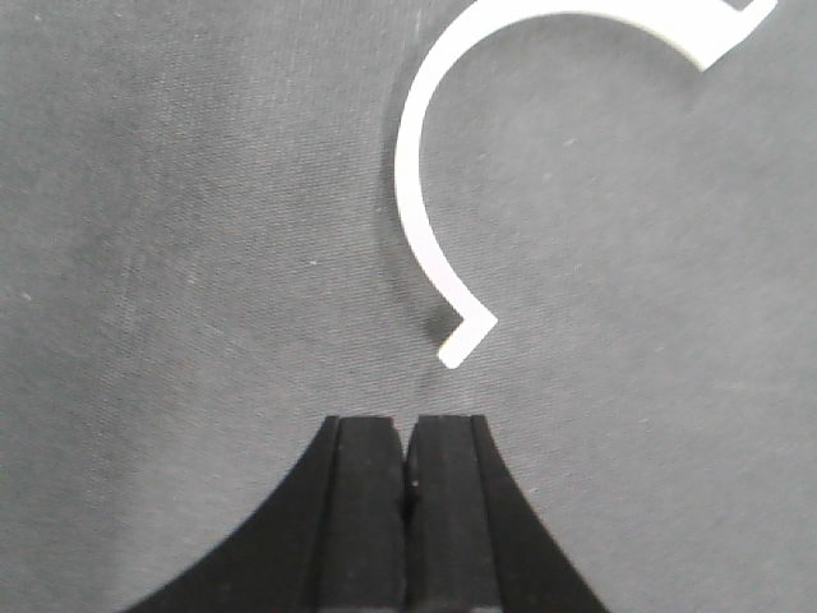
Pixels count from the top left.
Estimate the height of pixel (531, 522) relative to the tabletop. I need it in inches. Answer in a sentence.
Its height is 6.2in.
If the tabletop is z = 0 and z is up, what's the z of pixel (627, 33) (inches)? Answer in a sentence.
It's 0.0in up.
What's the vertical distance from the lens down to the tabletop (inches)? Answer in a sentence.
It's 9.5in up.
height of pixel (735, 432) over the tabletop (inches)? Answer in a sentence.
Its height is 0.0in.
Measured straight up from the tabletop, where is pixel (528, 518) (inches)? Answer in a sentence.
Its height is 6.2in.
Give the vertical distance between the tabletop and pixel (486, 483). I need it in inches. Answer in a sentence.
Its height is 5.9in.
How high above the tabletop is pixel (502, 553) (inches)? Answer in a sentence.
Its height is 6.4in.
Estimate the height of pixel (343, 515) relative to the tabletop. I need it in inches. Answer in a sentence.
It's 6.1in up.
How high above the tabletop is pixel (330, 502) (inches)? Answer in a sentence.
Its height is 6.1in.
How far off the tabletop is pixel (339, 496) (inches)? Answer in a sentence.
It's 6.0in up.
